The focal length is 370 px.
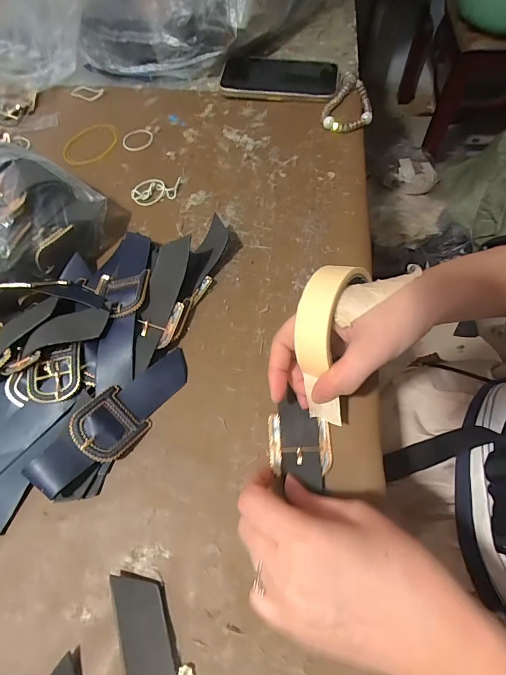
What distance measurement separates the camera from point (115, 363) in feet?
1.030

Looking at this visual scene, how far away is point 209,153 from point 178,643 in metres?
0.487

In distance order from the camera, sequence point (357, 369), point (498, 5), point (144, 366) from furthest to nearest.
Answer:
point (498, 5) → point (144, 366) → point (357, 369)

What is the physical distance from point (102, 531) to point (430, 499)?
0.324 meters

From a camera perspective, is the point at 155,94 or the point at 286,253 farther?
the point at 155,94

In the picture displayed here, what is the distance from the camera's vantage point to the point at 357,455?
288 millimetres

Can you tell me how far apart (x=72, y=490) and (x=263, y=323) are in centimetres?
20.8

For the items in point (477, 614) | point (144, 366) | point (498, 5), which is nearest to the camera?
point (477, 614)

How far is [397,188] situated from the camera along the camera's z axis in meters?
1.179

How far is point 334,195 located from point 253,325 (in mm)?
186

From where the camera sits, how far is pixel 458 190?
1135mm

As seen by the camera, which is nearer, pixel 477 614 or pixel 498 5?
pixel 477 614

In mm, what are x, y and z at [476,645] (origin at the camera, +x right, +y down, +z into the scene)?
(104, 144, 171)

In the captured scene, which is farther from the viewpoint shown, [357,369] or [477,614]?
[357,369]

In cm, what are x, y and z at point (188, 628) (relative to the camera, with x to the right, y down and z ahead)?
(-4.3, 19.3, 24.3)

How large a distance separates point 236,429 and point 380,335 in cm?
13.7

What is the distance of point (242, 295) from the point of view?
0.361 metres

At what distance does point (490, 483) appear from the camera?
340 mm

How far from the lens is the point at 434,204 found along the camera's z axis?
3.710 feet

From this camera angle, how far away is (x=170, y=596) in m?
0.251

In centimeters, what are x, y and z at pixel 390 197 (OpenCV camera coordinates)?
(46.0, -46.8, 122.0)

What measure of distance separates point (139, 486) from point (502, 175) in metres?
1.159

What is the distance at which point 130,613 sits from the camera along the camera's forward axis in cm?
23.8
